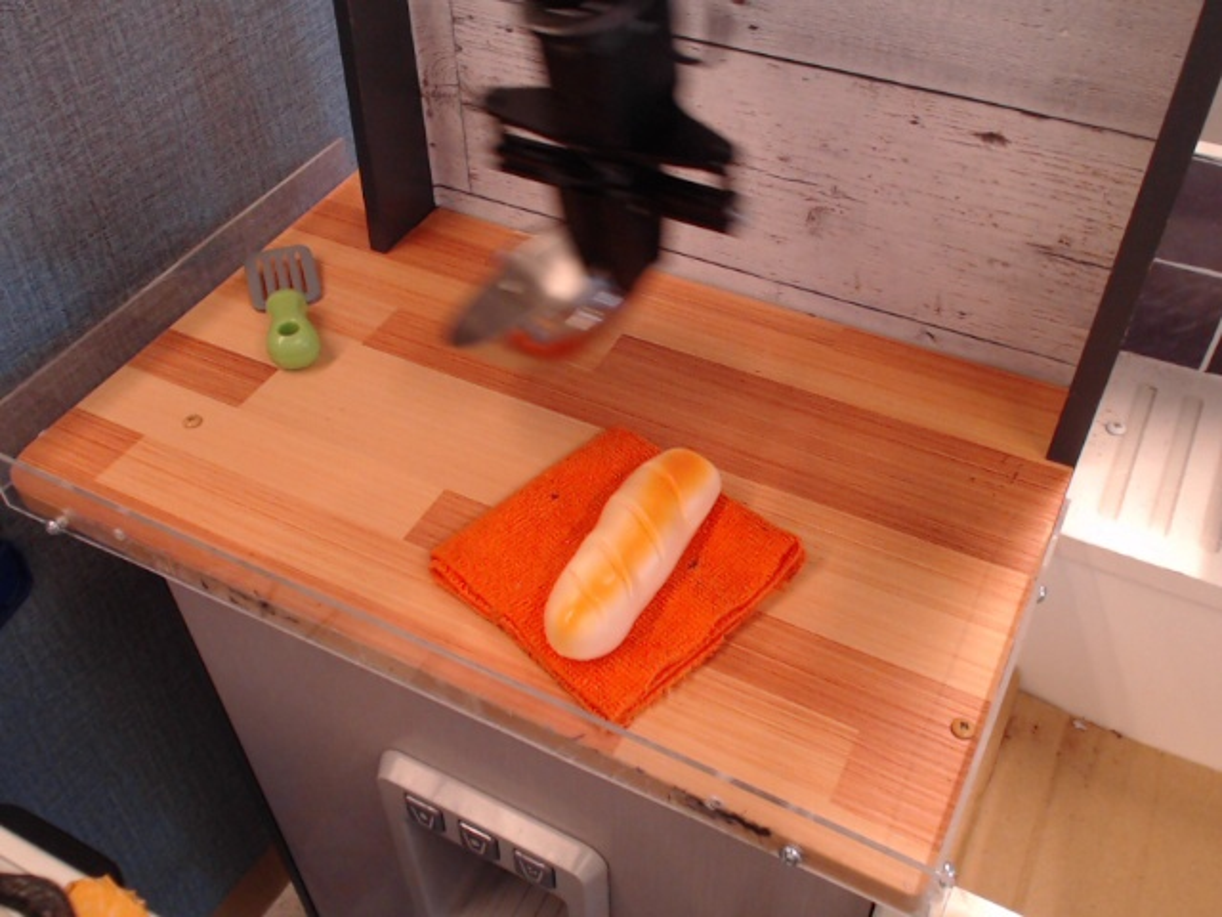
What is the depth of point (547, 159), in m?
0.421
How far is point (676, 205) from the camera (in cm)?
40.1
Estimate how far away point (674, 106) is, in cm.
40.1
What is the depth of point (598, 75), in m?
0.369
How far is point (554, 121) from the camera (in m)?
0.395
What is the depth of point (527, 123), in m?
0.406
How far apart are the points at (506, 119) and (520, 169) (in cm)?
2.3
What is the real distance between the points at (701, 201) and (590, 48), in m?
0.066
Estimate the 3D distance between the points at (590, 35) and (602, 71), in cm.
1.6
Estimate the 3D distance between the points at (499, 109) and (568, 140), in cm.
3.4
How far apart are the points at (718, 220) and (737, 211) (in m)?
0.008
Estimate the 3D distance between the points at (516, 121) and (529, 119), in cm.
0.5
